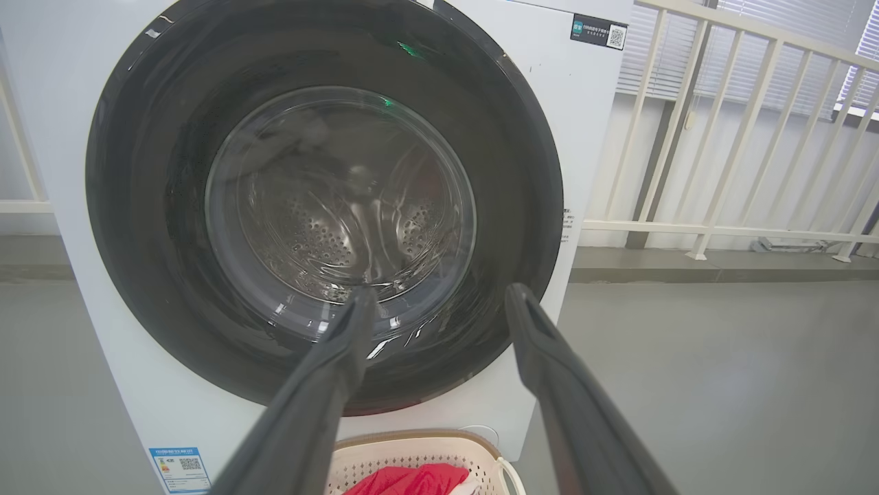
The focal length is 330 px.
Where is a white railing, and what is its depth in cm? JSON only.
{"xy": [749, 225], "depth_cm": 156.2}
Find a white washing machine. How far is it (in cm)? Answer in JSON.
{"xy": [300, 148], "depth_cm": 37.4}
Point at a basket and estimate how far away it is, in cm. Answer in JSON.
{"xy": [416, 447], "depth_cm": 53.5}
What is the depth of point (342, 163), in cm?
39.0
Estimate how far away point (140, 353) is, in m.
0.397
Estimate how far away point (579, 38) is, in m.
0.322
